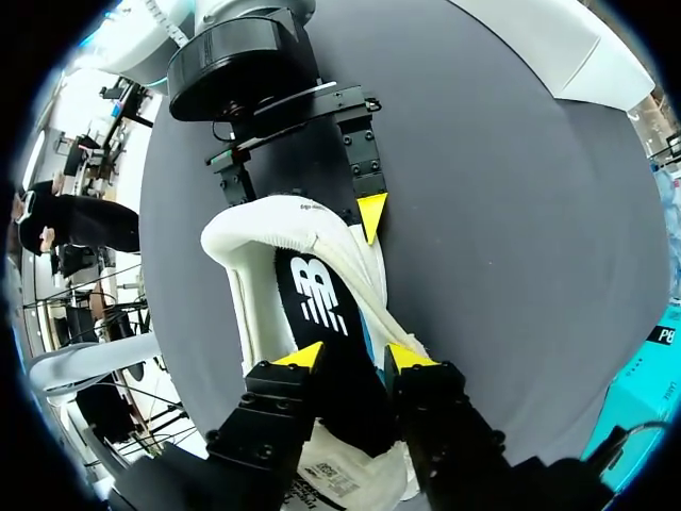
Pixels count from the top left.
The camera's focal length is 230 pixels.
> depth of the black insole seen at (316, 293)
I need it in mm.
about 124 millimetres
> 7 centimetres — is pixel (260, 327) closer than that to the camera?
no
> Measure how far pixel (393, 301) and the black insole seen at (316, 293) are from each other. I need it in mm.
about 77 millimetres
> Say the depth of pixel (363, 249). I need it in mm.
about 158 millimetres
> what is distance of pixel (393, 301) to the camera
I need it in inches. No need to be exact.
about 7 inches
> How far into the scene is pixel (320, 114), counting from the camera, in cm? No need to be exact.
about 11 centimetres
